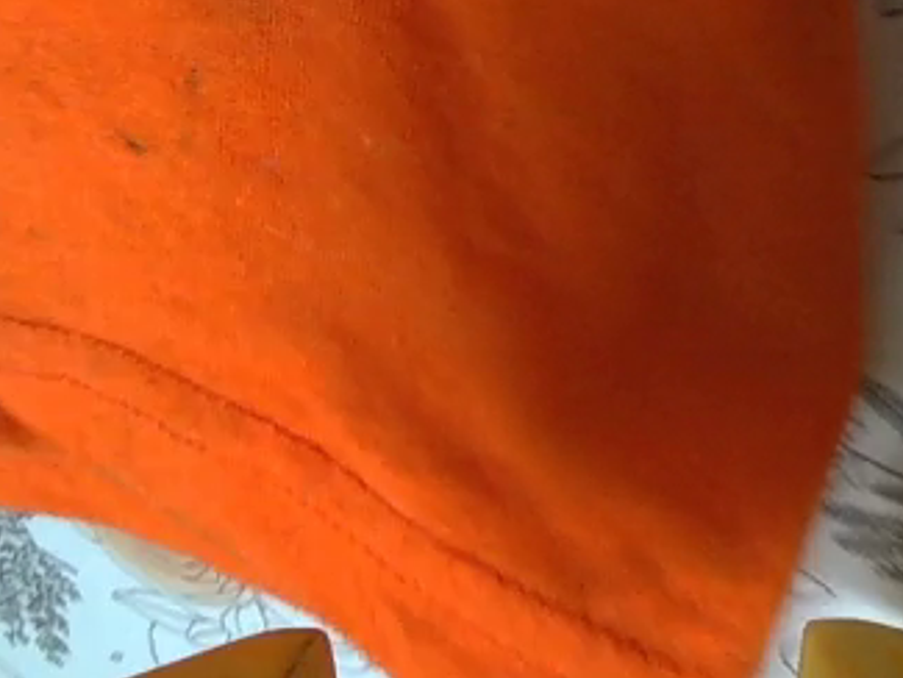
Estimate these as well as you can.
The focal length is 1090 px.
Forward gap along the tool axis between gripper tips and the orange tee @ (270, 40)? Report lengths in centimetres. 2.9
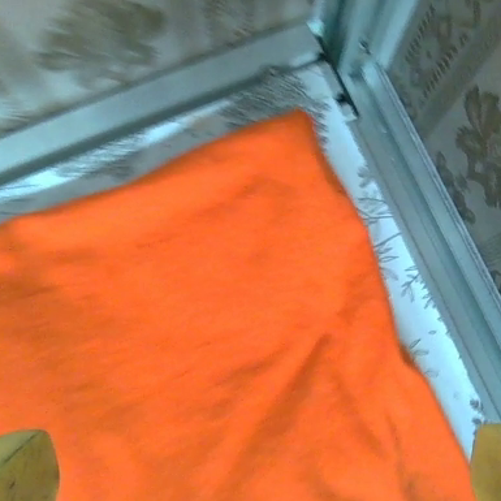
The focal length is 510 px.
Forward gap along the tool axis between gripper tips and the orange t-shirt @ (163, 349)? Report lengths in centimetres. 12.9
